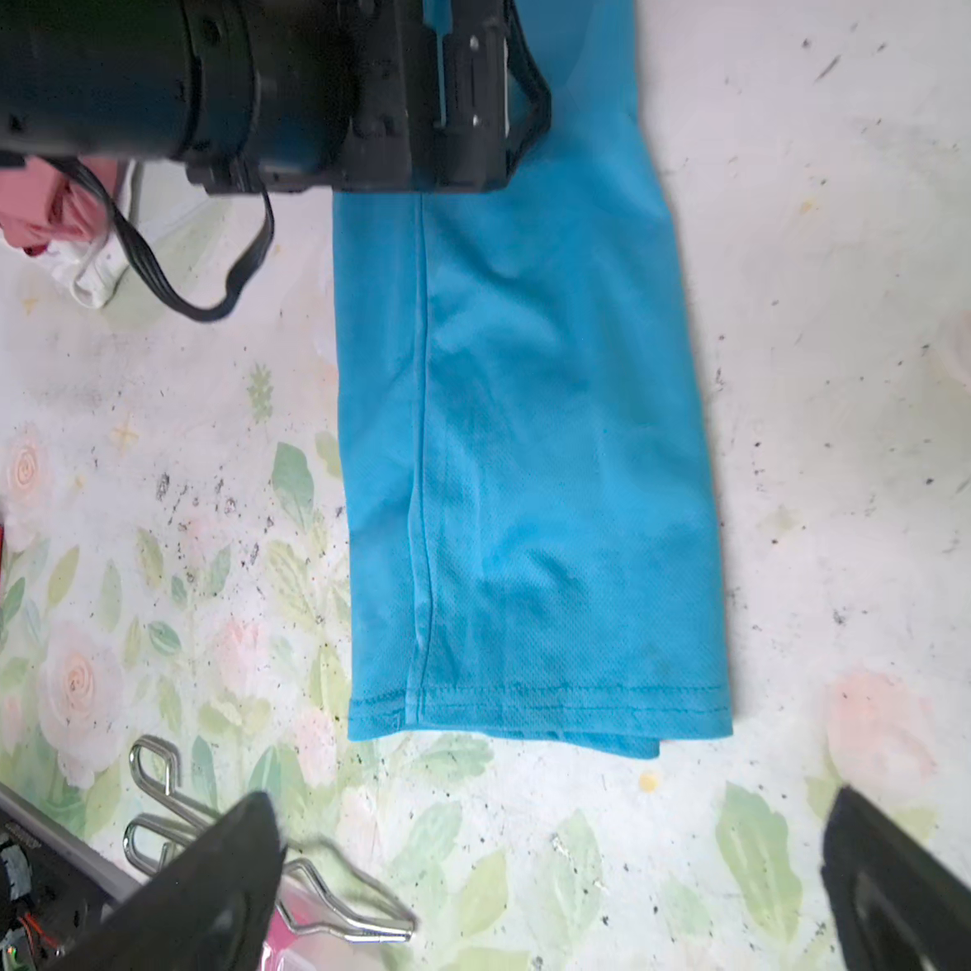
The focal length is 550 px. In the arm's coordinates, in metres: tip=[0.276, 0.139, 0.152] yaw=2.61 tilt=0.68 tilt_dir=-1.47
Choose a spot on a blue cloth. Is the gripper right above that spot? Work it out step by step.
Blue cloth: at (524, 449)
Where the gripper would land: (700, 664)
Gap right in the picture ≈ -0.081 m
Gap up in the picture ≈ 0.083 m
Picture right, in the arm's axes = (cos(yaw), sin(yaw)) = (cos(2.61), sin(2.61)) = (-0.862, 0.507)
Picture up, in the arm's axes = (-sin(yaw), cos(yaw)) = (-0.507, -0.862)
Move = gap right * picture right + gap up * picture up = -0.081 * (-0.862, 0.507) + 0.083 * (-0.507, -0.862) = (0.028, -0.113) m
Target = tip + move = (0.276, 0.139) + (0.028, -0.113) = (0.304, 0.026) m
Length of the move = sqrt(0.028^2 + (-0.113)^2) = 0.116 m
Lined up (within 0.02 m)? 0.116 >= 0.02, so no
